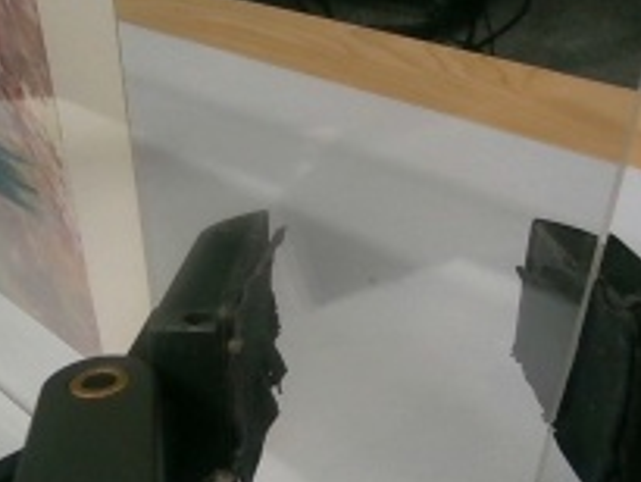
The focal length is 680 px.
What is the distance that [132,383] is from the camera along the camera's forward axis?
0.227 ft

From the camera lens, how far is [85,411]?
0.214 ft

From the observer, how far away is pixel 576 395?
85 millimetres

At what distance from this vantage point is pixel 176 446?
7.5 centimetres

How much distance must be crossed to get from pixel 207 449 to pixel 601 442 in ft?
0.148

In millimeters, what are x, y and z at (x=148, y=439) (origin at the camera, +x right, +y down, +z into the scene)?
(-15, 18, 62)

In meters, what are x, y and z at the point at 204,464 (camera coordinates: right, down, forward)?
(-0.013, 0.025, 0.076)

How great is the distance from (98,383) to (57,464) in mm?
13

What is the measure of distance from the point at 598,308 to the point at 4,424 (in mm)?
226

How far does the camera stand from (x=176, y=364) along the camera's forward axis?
0.074 meters

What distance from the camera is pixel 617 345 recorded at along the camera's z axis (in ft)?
0.249

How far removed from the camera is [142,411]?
2.57 inches

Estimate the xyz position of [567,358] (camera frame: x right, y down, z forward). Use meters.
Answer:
(0.030, 0.014, 0.083)

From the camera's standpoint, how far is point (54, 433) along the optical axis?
0.062 m

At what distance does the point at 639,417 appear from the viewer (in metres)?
0.073
